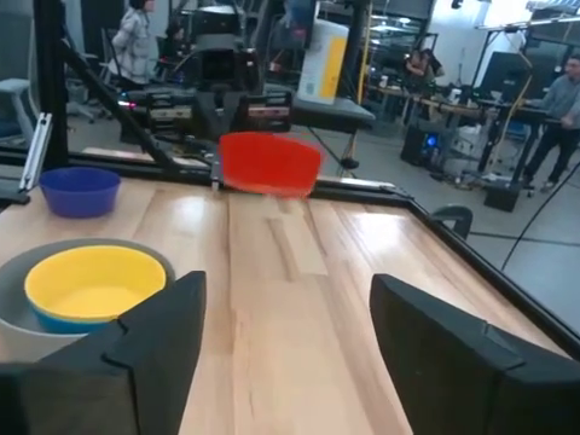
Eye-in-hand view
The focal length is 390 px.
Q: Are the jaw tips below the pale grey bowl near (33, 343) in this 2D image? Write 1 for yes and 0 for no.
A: 0.
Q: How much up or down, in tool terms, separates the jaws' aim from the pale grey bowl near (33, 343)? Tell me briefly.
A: Jog 0.120 m down.
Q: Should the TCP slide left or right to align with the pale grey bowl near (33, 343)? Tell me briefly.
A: Looks like left.
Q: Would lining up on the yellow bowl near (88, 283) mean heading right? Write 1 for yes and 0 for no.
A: 0
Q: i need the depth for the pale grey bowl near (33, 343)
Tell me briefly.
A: Roughly 0.272 m.
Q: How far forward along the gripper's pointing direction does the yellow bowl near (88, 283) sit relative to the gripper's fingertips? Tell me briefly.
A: Something like 0.247 m.
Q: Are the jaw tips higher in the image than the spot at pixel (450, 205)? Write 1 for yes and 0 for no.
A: 0.
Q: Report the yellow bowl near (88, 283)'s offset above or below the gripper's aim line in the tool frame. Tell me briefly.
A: The gripper should go 0.140 m down.
